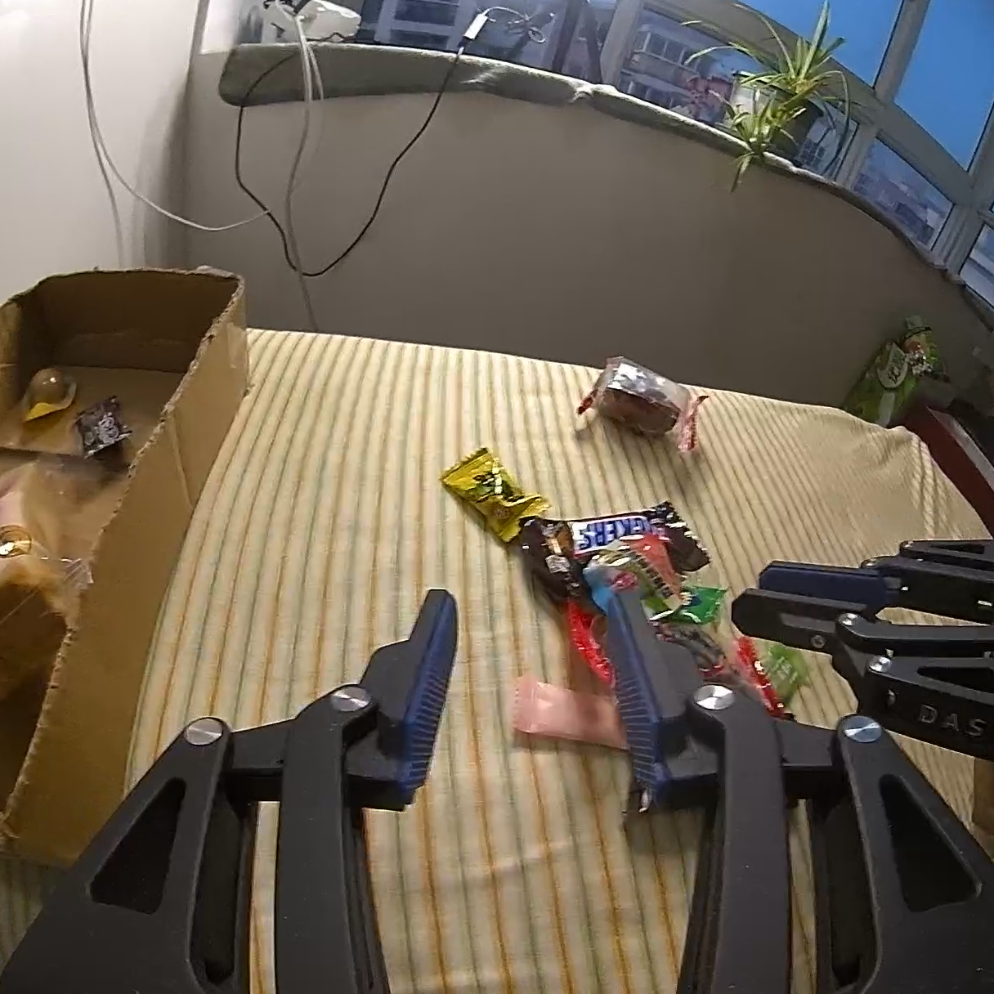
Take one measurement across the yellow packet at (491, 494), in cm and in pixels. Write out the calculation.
Real span ≈ 2.5 cm
Edge pixels: (475, 512), (511, 474)
Span in the image = √((511 - 475)² + (512 - 474)²) = 52 px
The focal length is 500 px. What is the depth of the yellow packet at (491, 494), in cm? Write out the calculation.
Distance from the camera = focal length × real span / span in the image = 500 × 2.5 / 52 = 24.0 cm
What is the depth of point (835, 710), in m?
0.192
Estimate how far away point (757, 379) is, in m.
0.813
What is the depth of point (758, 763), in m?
0.061
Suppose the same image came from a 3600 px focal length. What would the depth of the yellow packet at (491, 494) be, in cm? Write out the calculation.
Distance from the camera = focal length × real span / span in the image = 3600 × 2.5 / 52 = 173.1 cm
